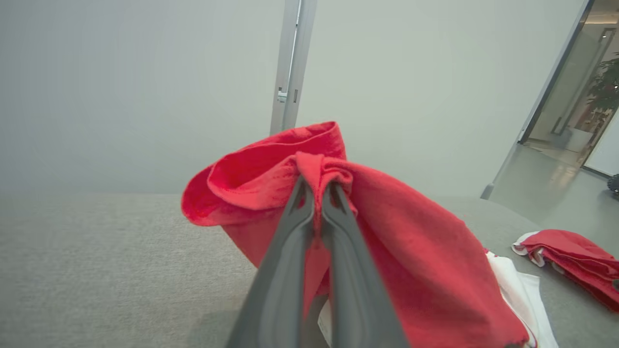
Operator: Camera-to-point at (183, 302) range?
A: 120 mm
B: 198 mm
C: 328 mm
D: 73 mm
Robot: B
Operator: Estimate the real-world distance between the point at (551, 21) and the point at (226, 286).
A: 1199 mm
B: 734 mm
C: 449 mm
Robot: A
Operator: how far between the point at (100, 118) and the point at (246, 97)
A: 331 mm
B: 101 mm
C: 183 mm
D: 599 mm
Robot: A
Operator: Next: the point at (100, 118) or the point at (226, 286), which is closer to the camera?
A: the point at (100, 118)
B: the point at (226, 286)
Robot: B
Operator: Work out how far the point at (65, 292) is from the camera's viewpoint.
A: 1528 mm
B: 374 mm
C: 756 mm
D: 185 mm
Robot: D
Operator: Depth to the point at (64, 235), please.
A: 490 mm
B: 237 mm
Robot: B
